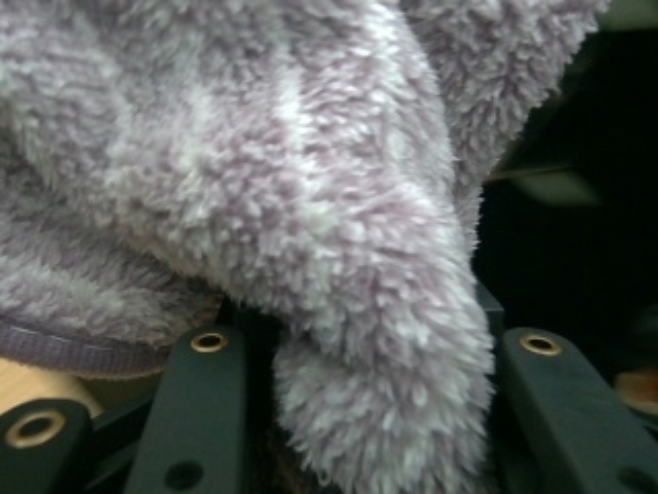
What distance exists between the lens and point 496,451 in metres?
0.066

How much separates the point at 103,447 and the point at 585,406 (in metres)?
0.065

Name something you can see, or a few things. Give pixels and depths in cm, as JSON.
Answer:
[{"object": "cloth", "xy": [280, 186], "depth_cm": 6.2}]

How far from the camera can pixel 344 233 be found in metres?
0.061

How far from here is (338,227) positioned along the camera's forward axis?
61 millimetres

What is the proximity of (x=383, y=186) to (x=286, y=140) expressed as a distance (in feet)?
0.050

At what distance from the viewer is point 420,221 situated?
64 mm

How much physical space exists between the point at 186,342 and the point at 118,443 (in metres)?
0.017

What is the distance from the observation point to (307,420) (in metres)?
0.065

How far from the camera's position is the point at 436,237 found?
0.064 metres

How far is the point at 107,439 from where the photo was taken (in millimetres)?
63

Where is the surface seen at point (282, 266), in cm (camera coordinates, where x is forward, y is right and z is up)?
(6.3, -0.7, -0.3)

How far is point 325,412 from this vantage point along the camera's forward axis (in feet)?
0.211

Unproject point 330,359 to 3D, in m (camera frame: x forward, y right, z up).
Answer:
(0.066, 0.000, -0.016)
